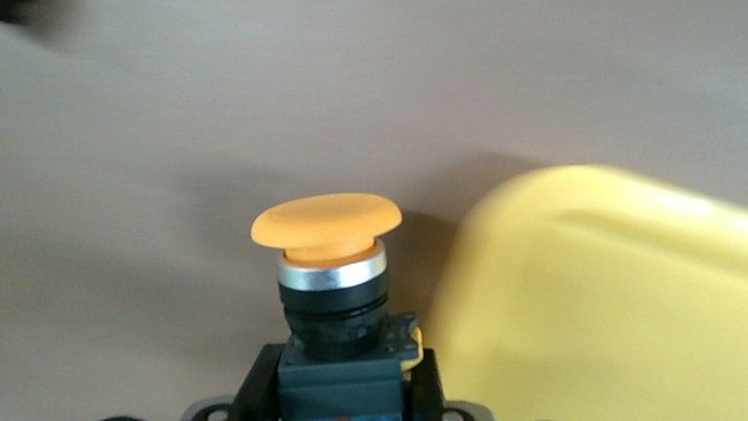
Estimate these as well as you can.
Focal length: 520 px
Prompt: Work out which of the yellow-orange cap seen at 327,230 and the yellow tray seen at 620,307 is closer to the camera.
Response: yellow-orange cap

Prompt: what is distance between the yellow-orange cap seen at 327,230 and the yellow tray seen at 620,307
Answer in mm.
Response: 135

